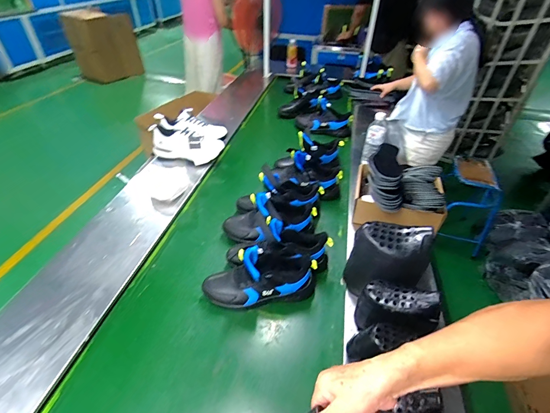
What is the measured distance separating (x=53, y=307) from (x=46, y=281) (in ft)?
0.312

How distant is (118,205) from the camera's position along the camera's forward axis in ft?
3.407

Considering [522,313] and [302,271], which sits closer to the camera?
[522,313]

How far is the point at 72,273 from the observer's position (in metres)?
0.810

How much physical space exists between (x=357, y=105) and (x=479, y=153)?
103.8cm

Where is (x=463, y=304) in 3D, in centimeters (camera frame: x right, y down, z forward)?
(115.4, 59.6, 178.2)

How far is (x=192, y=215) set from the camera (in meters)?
1.080

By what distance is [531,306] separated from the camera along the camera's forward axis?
0.337 meters

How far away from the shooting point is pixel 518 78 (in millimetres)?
1634

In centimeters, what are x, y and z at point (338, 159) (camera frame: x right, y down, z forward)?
(27.0, -19.7, 127.2)

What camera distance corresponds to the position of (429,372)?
0.342 meters

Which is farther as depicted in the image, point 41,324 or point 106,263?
point 106,263

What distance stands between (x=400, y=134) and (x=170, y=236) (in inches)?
53.27

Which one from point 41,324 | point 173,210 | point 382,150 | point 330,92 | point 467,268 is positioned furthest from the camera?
point 330,92

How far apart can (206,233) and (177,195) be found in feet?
0.564

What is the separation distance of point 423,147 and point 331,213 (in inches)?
35.73

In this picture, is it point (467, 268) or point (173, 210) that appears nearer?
point (173, 210)

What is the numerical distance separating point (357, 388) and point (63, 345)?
65.8cm

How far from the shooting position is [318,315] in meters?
0.760

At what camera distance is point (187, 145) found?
1.248 m

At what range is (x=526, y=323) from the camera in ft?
1.062

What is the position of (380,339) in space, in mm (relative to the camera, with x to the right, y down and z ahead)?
(192, 242, 534)

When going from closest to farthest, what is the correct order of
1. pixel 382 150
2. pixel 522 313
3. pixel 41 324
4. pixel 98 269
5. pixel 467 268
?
pixel 522 313 → pixel 41 324 → pixel 98 269 → pixel 382 150 → pixel 467 268
